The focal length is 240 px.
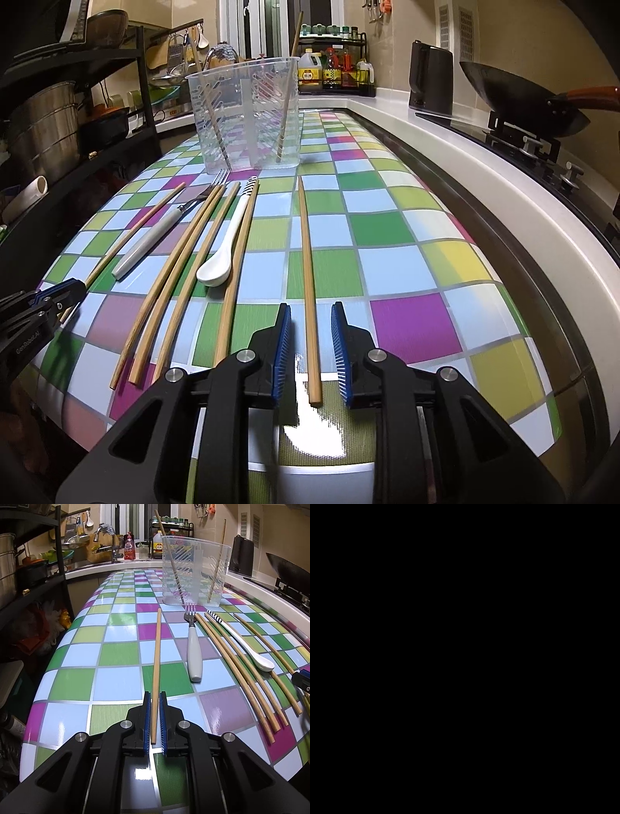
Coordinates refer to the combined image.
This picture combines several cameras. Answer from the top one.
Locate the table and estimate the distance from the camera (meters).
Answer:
[407,232], 0.185 meters

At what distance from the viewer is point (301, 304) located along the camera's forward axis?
0.459 ft

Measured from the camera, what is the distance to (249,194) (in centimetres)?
24.3

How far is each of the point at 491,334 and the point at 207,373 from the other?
15.1 centimetres

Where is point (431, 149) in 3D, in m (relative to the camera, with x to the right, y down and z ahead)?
(0.174, -0.149, 0.283)

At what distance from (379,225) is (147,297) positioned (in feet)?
0.627

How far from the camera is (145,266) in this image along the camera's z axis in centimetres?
17.0

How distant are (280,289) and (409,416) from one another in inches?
4.40

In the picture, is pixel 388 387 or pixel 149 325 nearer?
pixel 388 387

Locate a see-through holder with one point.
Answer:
[247, 120]

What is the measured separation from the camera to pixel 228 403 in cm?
5.6

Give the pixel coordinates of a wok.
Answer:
(523, 100)

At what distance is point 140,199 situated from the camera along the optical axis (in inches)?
10.83

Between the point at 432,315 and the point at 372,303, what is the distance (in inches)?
1.50

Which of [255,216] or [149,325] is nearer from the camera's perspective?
[149,325]

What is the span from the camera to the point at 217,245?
0.609ft

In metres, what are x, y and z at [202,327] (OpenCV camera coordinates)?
(-0.065, 0.044, 0.128)

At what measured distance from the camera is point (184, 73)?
964mm

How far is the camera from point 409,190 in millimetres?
239

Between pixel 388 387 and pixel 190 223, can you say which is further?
pixel 190 223
